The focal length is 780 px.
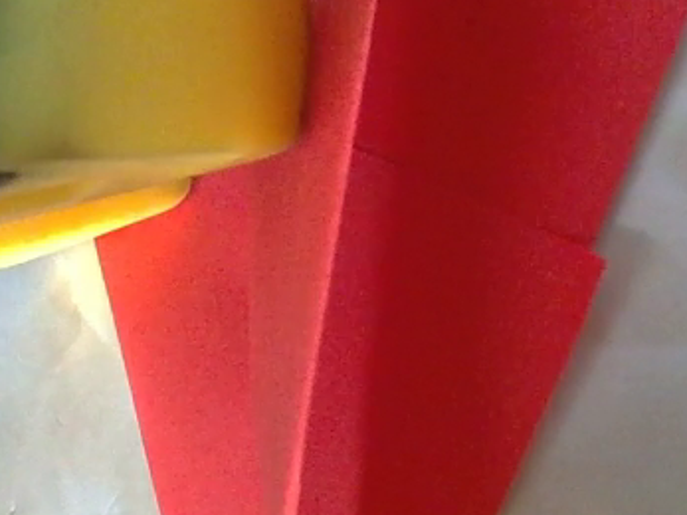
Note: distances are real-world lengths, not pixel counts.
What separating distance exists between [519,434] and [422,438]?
0.40 inches

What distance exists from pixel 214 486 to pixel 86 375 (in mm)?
32

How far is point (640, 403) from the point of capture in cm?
7.7

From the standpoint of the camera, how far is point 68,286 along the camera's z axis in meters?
0.125

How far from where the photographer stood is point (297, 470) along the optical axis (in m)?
0.089

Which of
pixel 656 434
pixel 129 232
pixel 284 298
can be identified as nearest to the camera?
pixel 656 434

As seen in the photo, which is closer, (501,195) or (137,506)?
(501,195)

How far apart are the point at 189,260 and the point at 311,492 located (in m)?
0.039

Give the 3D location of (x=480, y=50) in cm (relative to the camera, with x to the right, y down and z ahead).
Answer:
(1.4, -2.1, 8.3)

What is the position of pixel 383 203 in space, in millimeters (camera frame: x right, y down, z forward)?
(4, -6, 86)

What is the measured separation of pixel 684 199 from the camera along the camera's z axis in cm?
7.7

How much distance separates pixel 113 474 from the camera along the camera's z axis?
11.6 centimetres

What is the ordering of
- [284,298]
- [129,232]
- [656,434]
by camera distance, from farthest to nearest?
[129,232]
[284,298]
[656,434]

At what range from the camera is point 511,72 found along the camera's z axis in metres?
0.082

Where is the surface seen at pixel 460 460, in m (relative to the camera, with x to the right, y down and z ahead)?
(0.013, 0.022, 0.083)

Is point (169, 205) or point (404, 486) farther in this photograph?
point (169, 205)

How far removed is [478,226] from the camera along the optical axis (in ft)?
0.271

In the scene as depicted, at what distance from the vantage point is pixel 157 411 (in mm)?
111

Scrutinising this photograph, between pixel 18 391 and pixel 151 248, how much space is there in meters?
0.040

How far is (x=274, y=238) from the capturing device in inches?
3.90

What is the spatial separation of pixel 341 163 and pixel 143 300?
0.139 feet

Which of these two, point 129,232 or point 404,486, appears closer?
point 404,486

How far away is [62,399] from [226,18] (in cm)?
8.5
